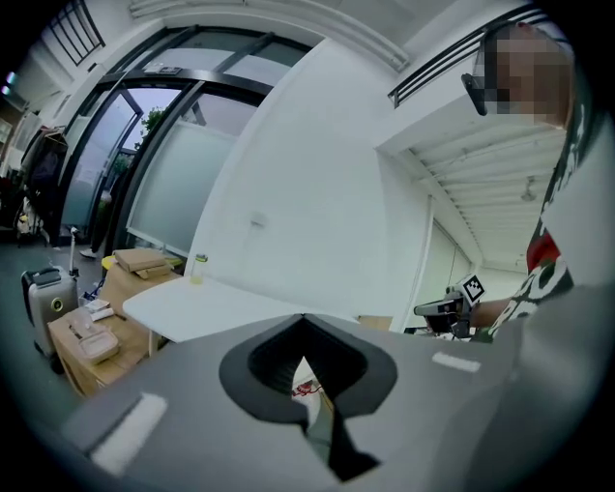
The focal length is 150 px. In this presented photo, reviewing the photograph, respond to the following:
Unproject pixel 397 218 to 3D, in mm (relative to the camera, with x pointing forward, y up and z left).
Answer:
(1476, 303, -1016)

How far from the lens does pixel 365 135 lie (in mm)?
1280

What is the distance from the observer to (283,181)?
1033mm

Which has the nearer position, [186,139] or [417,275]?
[186,139]

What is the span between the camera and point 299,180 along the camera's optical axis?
1.071 metres

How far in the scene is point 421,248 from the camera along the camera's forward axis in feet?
5.589

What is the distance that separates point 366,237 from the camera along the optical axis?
1.314m

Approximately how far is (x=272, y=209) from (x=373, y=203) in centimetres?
97.0

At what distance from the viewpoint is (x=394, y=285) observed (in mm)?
1511

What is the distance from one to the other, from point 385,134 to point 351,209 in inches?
36.59

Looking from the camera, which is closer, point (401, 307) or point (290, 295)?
point (290, 295)

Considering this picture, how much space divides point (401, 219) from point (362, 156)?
0.839m

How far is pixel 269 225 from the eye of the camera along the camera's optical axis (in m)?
1.015

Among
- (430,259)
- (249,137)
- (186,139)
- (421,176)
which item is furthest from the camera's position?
(430,259)

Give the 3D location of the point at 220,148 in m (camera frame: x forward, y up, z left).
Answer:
(1.141, 0.958, 0.846)

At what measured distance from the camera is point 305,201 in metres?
1.095

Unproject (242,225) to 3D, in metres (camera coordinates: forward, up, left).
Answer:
(0.952, 0.140, 0.450)

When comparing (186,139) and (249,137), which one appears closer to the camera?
(249,137)

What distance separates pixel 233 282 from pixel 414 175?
7.569 ft

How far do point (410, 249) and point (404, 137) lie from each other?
126.3 centimetres

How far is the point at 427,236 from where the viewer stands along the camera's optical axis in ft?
5.624

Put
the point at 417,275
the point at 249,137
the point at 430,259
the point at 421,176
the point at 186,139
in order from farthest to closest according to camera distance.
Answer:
the point at 430,259, the point at 417,275, the point at 421,176, the point at 186,139, the point at 249,137

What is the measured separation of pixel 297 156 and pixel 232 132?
838 millimetres
